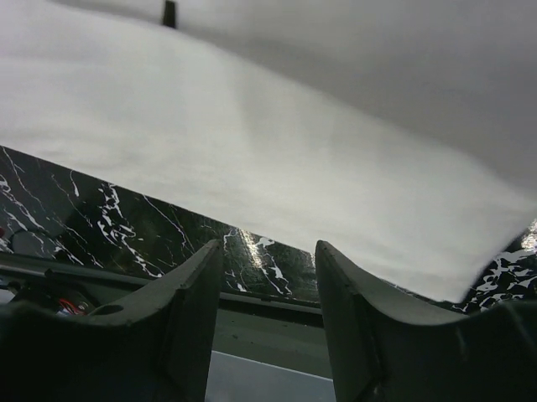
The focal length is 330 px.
(1) To grab the white fabric at pixel (144, 108), do I steer left or right?
Solution: left
(2) if the hand moves 20 cm straight ahead, does it still fall short of the white fabric at pixel (144, 108)
True or false?
Solution: False.
